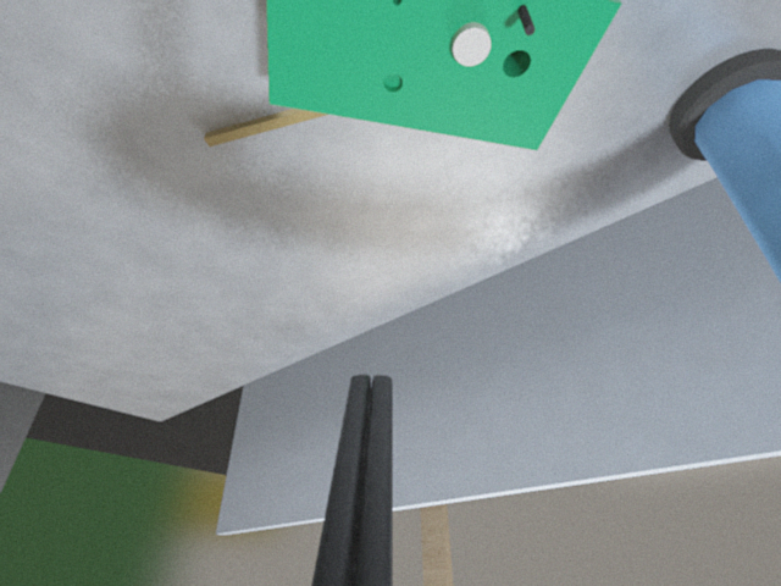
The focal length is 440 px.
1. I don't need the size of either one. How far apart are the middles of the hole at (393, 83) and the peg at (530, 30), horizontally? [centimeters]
8.0 centimeters
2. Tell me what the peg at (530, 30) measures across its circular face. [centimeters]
0.5 centimeters
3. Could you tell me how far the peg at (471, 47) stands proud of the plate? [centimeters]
0.6 centimeters
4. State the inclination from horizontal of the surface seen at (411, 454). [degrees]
90°
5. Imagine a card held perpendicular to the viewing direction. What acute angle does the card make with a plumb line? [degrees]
34°
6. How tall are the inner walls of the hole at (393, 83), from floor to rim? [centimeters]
0.6 centimeters
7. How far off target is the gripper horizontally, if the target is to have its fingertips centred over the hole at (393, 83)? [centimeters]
2.8 centimeters
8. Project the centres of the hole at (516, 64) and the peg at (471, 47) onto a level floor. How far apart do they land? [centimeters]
3.2 centimeters
